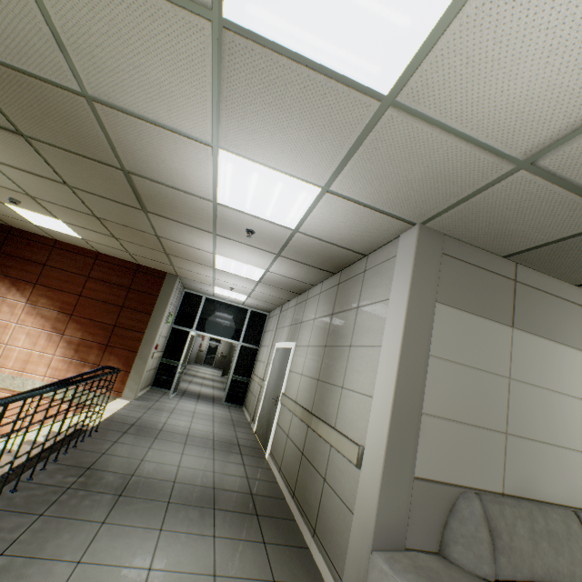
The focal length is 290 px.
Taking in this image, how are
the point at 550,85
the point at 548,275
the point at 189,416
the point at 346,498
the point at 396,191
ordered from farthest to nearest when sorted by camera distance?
1. the point at 189,416
2. the point at 548,275
3. the point at 346,498
4. the point at 396,191
5. the point at 550,85

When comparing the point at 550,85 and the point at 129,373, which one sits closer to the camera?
the point at 550,85

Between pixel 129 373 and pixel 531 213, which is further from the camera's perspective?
pixel 129 373

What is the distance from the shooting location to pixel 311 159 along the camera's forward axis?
230 cm

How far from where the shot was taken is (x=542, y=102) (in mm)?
1488

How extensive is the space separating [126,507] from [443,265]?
12.9ft

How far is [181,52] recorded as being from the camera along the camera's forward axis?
5.60 ft

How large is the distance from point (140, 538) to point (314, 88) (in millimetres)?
3717

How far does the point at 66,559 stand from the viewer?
212 cm

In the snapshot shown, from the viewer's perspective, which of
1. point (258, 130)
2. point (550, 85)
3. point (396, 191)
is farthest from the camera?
point (396, 191)

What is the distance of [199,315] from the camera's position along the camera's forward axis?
385 inches

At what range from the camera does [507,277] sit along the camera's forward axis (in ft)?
9.86

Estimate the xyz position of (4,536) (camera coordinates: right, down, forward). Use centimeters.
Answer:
(-215, 184, 218)

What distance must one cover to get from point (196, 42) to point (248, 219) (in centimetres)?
204

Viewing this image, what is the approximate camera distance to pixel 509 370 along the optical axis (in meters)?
2.80

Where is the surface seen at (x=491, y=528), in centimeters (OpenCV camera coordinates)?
(152, 181, 221)

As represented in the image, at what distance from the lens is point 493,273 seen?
9.73ft

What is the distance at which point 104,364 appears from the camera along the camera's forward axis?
7133 millimetres

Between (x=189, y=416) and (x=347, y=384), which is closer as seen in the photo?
(x=347, y=384)

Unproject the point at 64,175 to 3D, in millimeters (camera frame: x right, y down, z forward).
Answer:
(-2858, -1461, 3666)

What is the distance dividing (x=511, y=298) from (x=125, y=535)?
166 inches

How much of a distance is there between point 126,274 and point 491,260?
310 inches

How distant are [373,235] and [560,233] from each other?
5.13 feet
